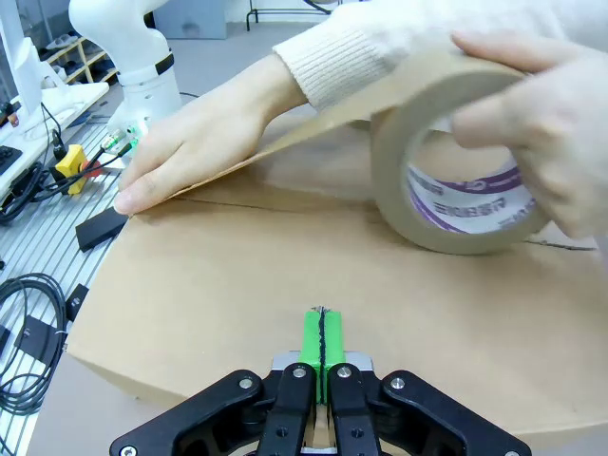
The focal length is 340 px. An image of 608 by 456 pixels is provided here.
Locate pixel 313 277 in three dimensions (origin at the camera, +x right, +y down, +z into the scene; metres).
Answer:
(0.005, 0.023, 0.187)

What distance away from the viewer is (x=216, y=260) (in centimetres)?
19.5

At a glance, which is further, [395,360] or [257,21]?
[257,21]

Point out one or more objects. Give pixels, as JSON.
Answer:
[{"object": "tape roll", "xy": [404, 181]}]

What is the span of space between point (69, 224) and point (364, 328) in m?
0.627

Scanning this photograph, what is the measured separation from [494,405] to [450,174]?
16.7cm

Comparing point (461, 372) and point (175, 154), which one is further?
point (175, 154)

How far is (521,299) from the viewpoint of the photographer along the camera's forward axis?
0.556 ft

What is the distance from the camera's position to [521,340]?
0.503 ft

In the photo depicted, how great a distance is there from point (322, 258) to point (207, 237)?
73 mm

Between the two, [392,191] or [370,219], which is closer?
[392,191]

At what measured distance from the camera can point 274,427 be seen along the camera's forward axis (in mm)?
76

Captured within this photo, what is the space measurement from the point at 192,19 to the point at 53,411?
3.966m

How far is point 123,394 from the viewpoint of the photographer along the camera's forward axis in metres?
0.238

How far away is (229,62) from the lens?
107.91 inches

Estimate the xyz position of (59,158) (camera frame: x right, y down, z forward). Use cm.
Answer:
(-50.1, -15.9, 56.9)

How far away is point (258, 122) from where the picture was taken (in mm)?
217

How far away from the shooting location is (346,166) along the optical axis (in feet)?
0.827
